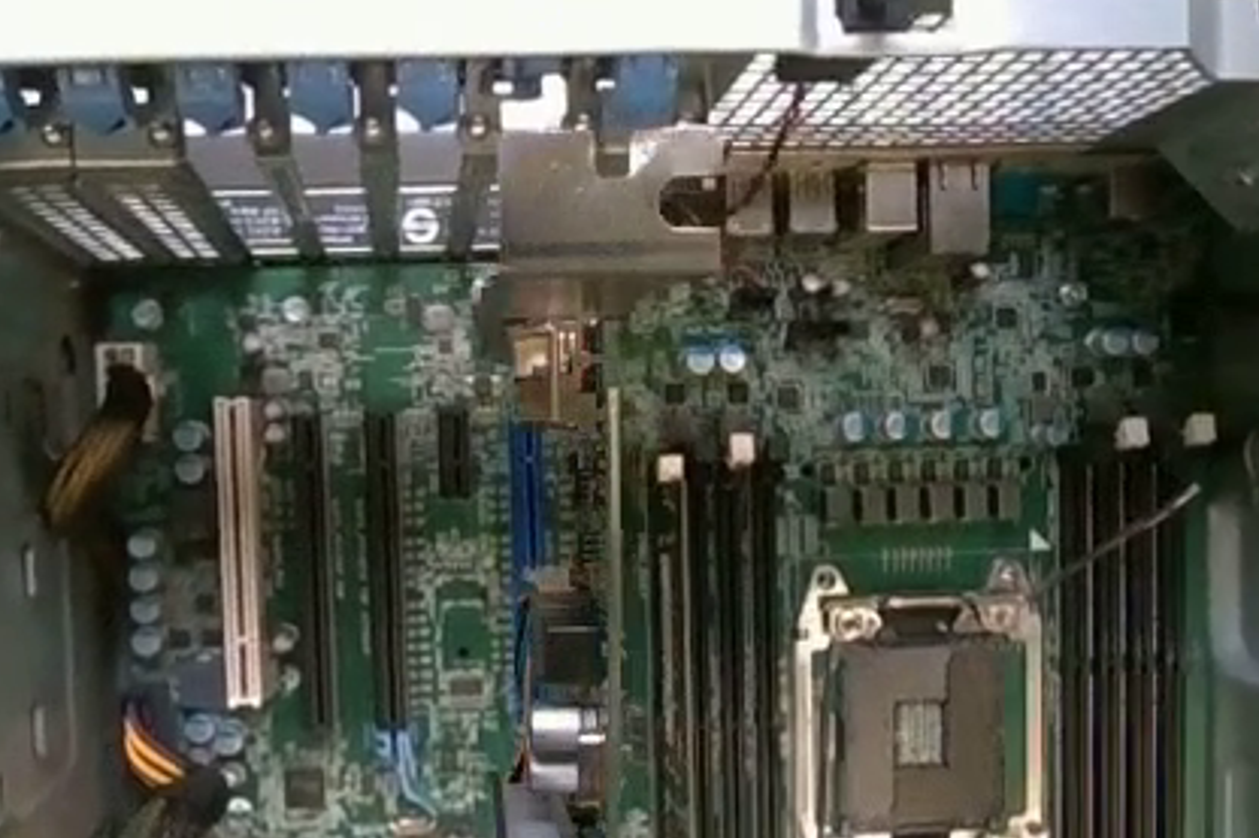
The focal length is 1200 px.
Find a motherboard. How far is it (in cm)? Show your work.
Pixel: (894, 779)
Edges: (128, 640), (1200, 628)
Apparent size = sqrt((1200 - 128)^2 + (640 - 628)^2) = 1072 px
True size: about 31.6 cm
Distance = focal length * true size / apparent size = 1200 * 31.6 / 1072 = 35.4 cm
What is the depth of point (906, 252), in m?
0.334
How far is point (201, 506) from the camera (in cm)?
33.6
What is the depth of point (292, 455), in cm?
33.7
